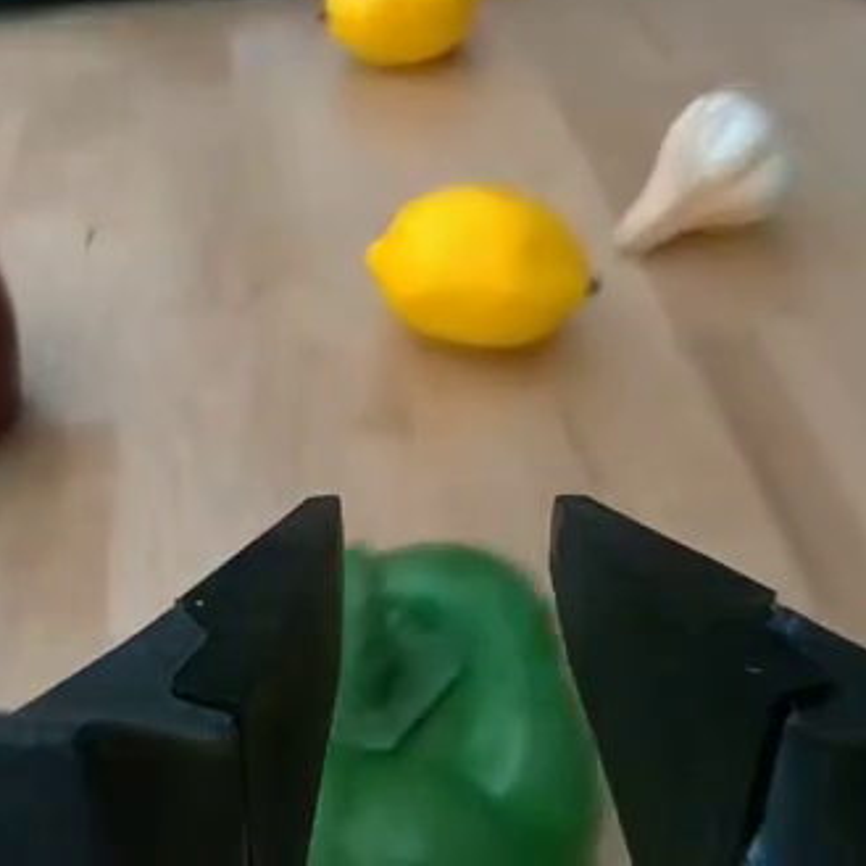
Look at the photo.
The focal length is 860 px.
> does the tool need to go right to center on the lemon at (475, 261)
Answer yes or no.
Yes
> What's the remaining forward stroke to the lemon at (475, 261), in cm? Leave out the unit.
15.7
